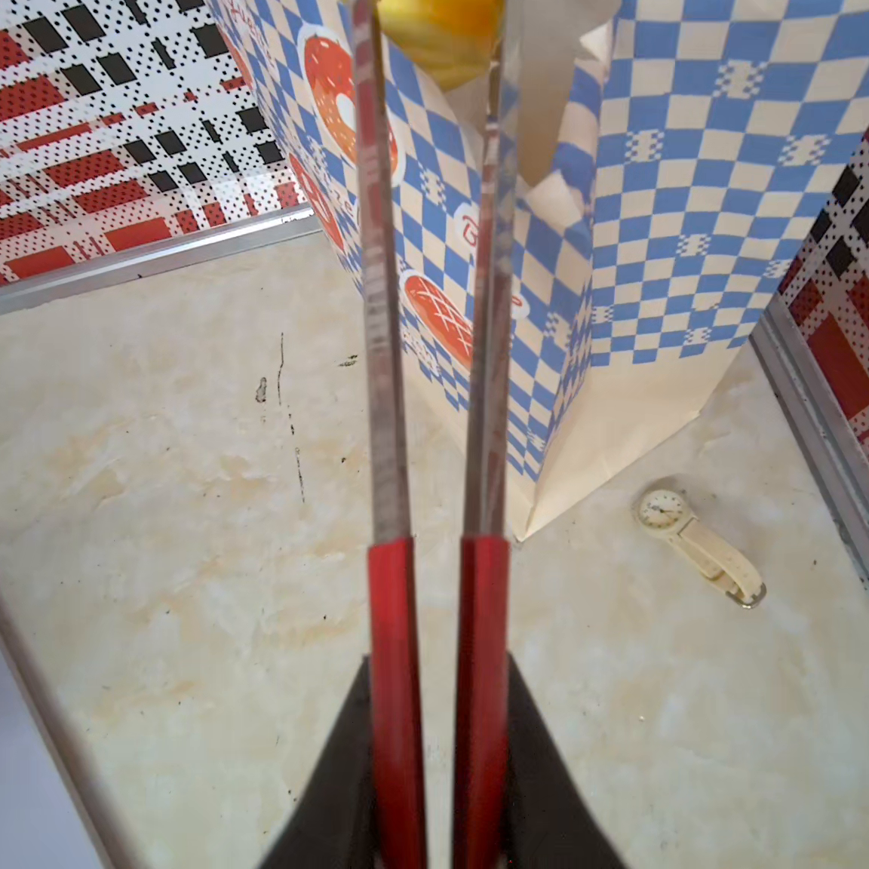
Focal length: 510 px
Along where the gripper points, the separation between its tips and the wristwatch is 16.7 centimetres.
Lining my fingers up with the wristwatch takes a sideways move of 15.5 centimetres right.
